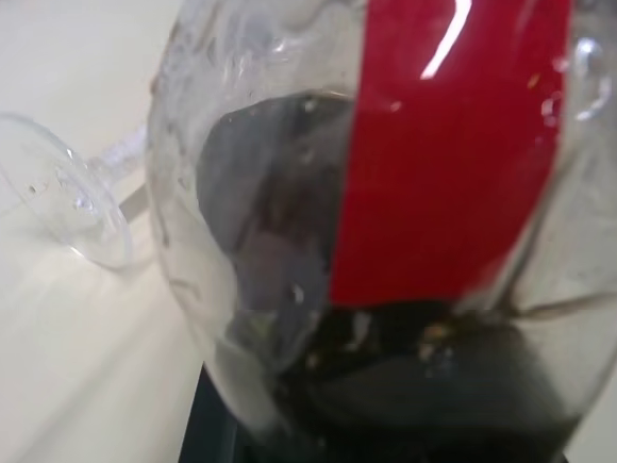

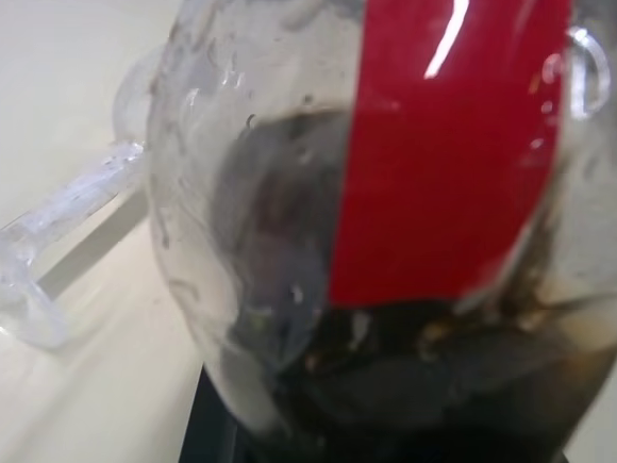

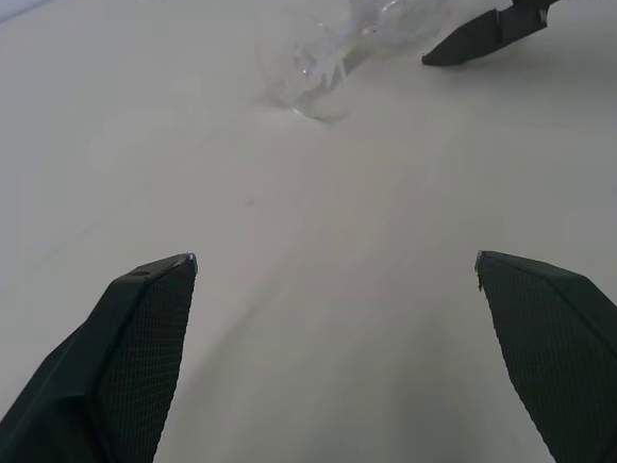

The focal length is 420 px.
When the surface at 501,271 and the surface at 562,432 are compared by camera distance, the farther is the surface at 501,271.
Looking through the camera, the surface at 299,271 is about 18.9 cm away.
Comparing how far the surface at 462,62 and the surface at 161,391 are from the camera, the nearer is the surface at 161,391.
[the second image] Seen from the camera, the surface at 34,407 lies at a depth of 13.9 cm.
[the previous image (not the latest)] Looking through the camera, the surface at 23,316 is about 15.7 cm away.
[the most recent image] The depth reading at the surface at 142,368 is 7.0 cm.
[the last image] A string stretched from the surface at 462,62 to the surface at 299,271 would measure 18.7 cm.
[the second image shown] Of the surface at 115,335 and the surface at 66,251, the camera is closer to the surface at 115,335.
